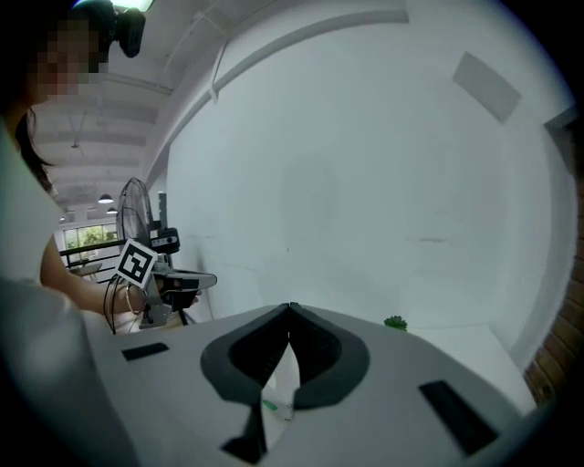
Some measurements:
- depth of the point at (309,176): 17.3 in
- depth reading for the point at (314,145): 16.3 in
- measured distance the point at (414,199) to the point at (415,203): 0.5 in
- closer to camera (the point at (415,203) vs the point at (216,178)): the point at (415,203)
- the point at (243,246) observed depth: 24.4 in
- camera range to the point at (363,318): 15.6 in
- the point at (414,199) distance from viewpoint: 11.8 in
- range the point at (309,176) to the point at (243,246): 16.6 in
